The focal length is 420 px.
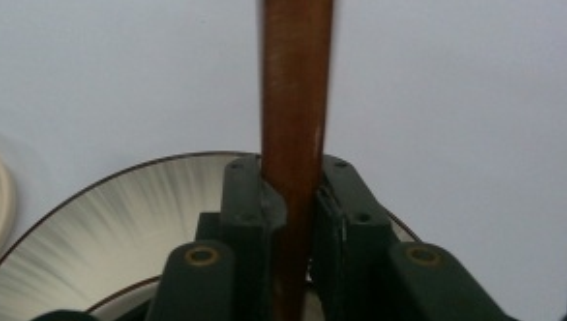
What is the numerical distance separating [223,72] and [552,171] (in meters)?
0.160

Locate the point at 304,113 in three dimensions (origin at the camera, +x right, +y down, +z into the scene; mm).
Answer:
(4, -9, 85)

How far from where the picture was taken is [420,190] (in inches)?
7.57

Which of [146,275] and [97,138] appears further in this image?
[97,138]

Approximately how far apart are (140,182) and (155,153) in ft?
0.120

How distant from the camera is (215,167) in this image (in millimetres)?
158

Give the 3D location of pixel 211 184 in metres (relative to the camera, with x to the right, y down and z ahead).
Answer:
(-0.028, 0.009, 0.161)

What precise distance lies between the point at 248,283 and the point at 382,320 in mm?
25

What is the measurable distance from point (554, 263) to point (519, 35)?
0.384 feet

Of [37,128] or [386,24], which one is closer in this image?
[37,128]

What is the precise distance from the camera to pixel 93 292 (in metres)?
0.155

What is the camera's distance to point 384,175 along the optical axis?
19.3 centimetres

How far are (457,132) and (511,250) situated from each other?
57mm

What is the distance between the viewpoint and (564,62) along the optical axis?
224 millimetres

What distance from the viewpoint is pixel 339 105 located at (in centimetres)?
20.6

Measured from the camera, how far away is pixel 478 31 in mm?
227

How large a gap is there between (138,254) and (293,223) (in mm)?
94

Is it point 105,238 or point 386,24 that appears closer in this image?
point 105,238

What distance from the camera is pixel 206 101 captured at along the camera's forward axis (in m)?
0.201

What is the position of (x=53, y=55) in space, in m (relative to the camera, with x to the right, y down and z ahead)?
(-0.117, -0.054, 0.205)

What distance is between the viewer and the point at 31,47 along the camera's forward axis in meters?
0.205

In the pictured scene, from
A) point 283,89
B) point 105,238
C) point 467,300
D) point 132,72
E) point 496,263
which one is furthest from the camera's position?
point 132,72

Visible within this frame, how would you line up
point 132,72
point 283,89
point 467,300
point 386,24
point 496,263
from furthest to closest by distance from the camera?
point 386,24
point 132,72
point 496,263
point 283,89
point 467,300
